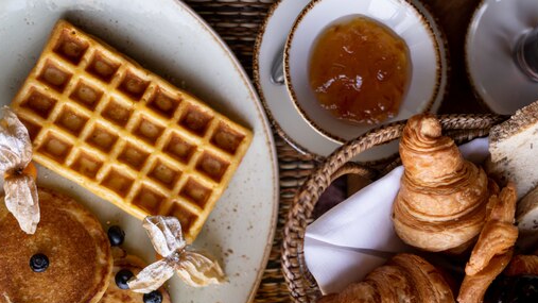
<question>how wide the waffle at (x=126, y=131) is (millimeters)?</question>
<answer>97 millimeters</answer>
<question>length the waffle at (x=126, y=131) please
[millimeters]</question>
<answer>164 millimeters</answer>
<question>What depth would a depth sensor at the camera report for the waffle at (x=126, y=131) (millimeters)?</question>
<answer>700 millimeters</answer>
